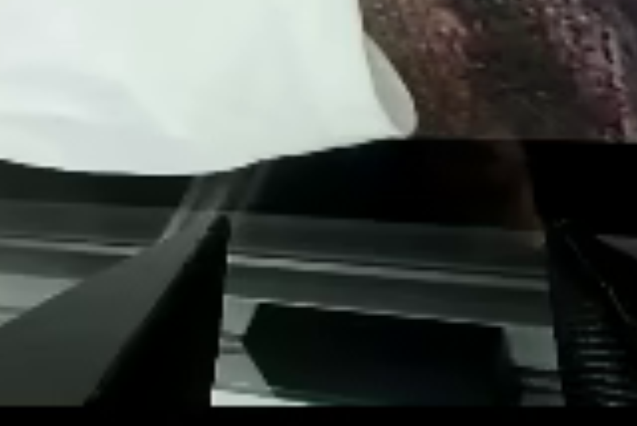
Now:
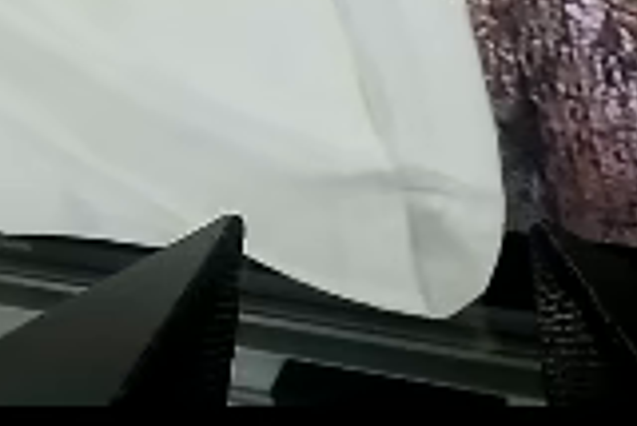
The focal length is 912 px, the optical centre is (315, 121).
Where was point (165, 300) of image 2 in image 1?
on the gripper
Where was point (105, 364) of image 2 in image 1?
on the gripper
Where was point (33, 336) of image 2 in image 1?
on the gripper
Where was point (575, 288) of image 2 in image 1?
on the gripper
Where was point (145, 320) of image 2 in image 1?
on the gripper
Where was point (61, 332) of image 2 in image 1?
on the gripper
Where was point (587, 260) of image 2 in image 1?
on the gripper
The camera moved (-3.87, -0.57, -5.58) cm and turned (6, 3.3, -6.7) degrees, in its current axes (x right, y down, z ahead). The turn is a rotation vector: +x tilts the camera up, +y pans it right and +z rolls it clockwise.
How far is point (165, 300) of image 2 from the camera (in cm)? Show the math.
Same point in image 1: it moves with the camera, so can't triangulate
Depth ≈ 13.5 cm
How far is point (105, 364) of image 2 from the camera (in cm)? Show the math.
Same point in image 1: it moves with the camera, so can't triangulate
Depth ≈ 11.5 cm
